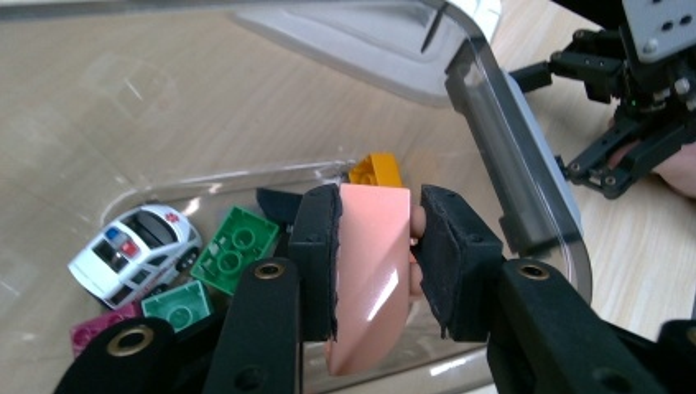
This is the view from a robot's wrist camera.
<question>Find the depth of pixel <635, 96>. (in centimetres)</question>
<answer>around 23.0 centimetres</answer>
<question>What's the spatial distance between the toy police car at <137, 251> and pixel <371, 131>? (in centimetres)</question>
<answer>around 18.3 centimetres</answer>
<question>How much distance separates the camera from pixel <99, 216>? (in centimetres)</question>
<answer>around 23.5 centimetres</answer>
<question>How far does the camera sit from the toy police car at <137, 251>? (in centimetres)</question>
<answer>around 19.0 centimetres</answer>
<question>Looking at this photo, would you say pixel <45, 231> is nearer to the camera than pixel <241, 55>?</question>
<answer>yes</answer>
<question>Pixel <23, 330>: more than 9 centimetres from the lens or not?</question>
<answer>yes</answer>
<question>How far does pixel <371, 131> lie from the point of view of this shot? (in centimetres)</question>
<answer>around 28.8 centimetres</answer>
